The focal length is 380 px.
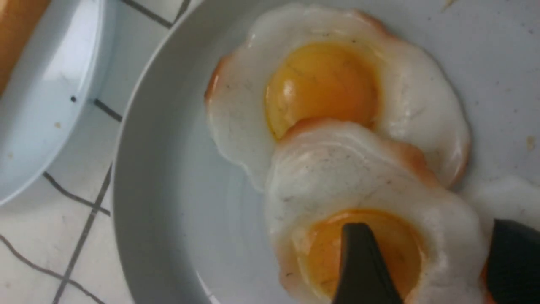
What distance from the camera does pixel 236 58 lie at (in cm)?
12.9

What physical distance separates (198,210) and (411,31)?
0.327ft

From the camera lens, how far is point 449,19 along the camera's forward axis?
0.399ft

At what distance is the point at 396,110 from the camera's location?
12.5 cm

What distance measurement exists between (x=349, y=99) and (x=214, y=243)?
0.077 meters

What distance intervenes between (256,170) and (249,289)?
0.167ft

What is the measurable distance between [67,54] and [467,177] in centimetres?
15.2

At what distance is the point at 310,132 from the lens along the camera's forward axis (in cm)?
12.0

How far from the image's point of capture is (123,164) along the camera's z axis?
0.134 metres

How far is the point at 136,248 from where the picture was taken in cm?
14.4

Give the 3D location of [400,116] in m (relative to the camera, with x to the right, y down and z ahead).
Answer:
(0.040, -0.014, 0.125)

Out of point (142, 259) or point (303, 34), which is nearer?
point (303, 34)

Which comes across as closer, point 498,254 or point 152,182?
point 498,254

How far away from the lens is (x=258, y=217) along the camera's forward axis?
0.482 feet

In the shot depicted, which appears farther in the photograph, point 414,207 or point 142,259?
point 142,259

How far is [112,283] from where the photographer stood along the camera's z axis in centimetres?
16.6

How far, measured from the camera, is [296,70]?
0.410ft

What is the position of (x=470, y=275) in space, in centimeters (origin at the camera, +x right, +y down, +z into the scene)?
(5.9, 3.6, 11.9)

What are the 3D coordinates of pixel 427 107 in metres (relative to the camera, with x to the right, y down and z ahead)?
(0.048, -0.017, 0.124)

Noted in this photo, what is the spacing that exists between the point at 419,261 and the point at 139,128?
10.2 cm

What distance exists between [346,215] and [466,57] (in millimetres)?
64
